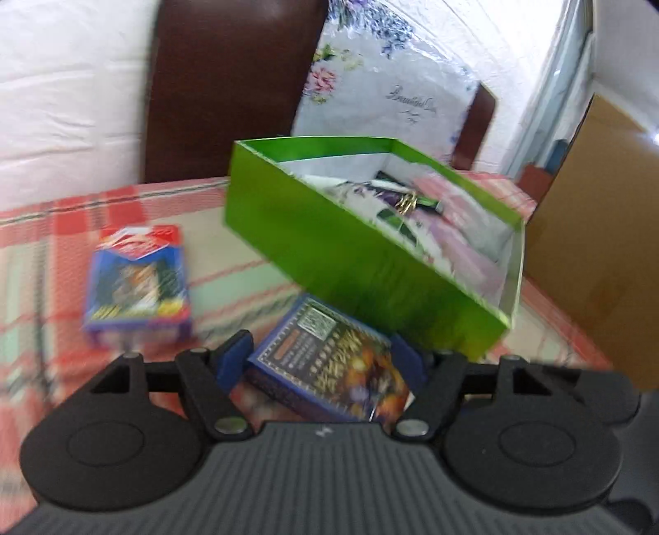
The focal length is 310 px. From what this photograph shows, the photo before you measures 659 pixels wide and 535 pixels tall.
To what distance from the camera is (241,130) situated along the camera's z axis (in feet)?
0.962

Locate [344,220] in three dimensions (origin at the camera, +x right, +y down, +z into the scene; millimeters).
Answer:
(12, -24, 162)

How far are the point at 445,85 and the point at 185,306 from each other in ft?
1.881

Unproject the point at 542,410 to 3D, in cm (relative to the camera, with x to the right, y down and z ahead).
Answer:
(5.2, 3.4, 5.2)

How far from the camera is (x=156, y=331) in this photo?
0.437 ft

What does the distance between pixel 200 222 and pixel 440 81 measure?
48.6 centimetres

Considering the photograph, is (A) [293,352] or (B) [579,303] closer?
(A) [293,352]

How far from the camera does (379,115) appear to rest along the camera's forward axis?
411 mm

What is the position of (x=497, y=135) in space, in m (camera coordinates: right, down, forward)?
(0.605, -0.446, 0.863)

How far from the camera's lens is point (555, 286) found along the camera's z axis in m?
0.328

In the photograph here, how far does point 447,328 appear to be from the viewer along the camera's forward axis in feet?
0.486

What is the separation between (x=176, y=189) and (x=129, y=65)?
132mm

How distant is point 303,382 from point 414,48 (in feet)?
1.537

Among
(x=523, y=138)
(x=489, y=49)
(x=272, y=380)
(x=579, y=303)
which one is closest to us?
(x=272, y=380)

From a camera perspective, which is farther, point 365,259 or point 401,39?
point 401,39

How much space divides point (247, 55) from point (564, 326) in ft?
1.538

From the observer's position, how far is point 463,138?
65.5 centimetres

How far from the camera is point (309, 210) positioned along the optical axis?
0.174 m

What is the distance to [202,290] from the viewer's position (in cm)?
17.6

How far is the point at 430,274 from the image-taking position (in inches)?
5.65

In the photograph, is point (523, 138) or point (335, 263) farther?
point (523, 138)

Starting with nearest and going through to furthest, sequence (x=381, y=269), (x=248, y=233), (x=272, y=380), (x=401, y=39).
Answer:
1. (x=272, y=380)
2. (x=381, y=269)
3. (x=248, y=233)
4. (x=401, y=39)

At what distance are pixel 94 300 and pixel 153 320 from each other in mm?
36
